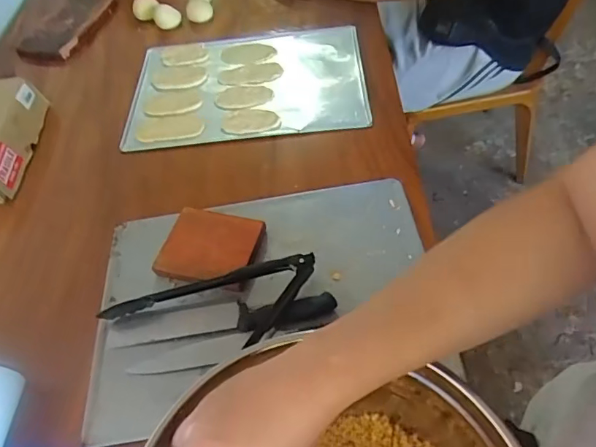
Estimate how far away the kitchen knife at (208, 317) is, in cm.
62.8
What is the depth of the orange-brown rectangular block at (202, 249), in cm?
69.5
